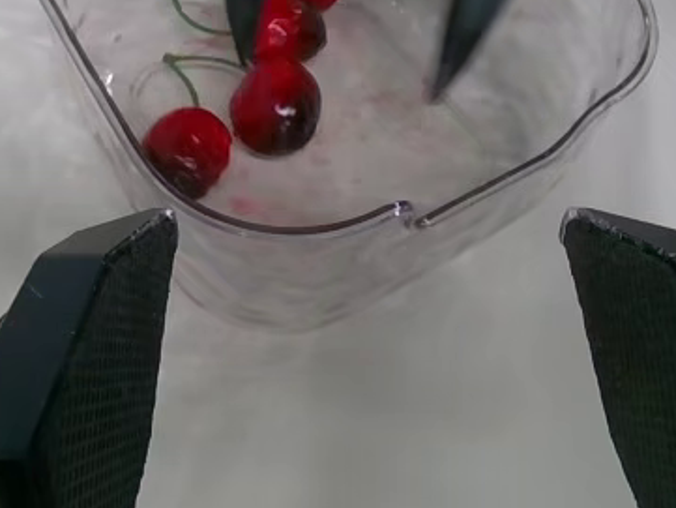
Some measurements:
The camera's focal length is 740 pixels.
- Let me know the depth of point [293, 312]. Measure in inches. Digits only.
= 9.0
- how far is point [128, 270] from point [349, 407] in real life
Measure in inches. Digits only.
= 5.6
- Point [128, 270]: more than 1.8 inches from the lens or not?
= yes
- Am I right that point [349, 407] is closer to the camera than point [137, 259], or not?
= no
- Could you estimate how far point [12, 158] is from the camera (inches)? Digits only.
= 9.4
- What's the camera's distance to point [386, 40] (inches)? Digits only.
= 11.3
